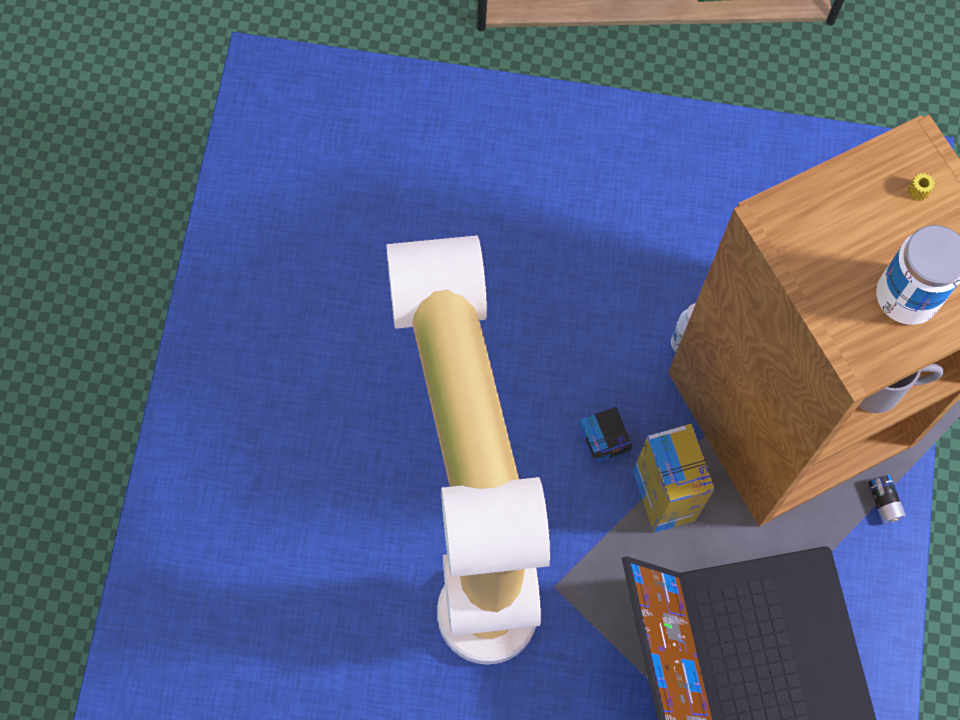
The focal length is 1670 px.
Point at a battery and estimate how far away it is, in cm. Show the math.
Location: (886, 499)
Endpoints: (878, 477), (894, 520)
Span in the image = sqrt((894 - 878)^2 + (520 - 477)^2) = 46 px
Physical span ≈ 6.3 cm
Distance = focal length * physical span / span in the image = 1670 * 6.3 / 46 = 228.7 cm
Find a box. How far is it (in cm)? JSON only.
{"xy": [673, 478], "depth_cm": 216.7}
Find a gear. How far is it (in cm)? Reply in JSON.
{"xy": [921, 186], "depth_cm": 188.6}
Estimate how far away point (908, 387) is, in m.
2.001
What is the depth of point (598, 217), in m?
2.481
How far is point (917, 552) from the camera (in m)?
2.321
